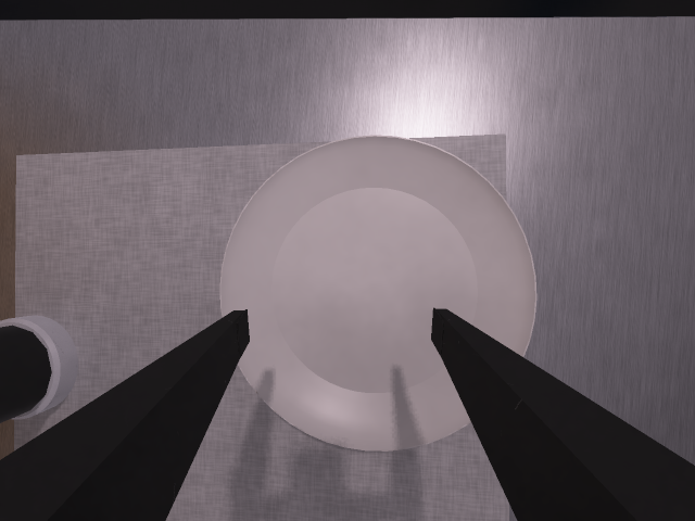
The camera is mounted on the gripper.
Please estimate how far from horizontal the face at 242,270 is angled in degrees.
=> 32°
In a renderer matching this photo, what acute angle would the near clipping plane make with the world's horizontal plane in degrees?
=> 6°
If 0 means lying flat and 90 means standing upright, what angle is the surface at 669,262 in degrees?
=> 0°
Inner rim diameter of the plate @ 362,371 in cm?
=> 23.7cm
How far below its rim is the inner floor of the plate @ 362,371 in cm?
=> 2.2cm
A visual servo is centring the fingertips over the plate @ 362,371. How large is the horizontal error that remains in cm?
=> 1.3cm
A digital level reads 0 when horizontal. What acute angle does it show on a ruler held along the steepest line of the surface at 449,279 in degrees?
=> 0°
